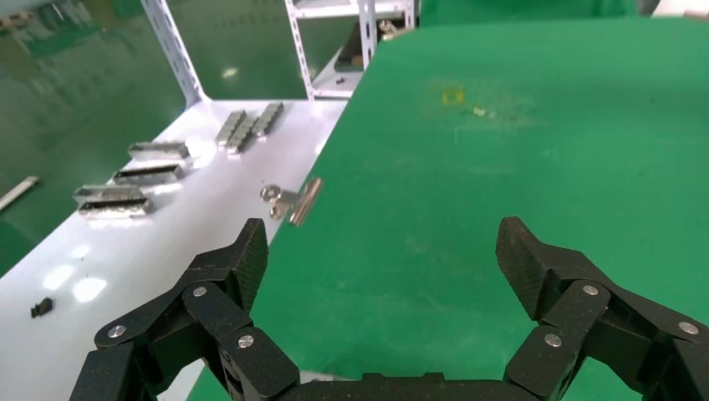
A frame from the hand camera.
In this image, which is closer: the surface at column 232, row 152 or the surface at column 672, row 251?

The surface at column 672, row 251.

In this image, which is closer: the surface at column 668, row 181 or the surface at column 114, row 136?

The surface at column 668, row 181.

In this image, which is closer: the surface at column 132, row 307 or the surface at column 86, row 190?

The surface at column 132, row 307.

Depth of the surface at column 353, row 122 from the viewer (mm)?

531 millimetres.

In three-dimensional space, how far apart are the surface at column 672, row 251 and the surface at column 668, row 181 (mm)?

102 millimetres.

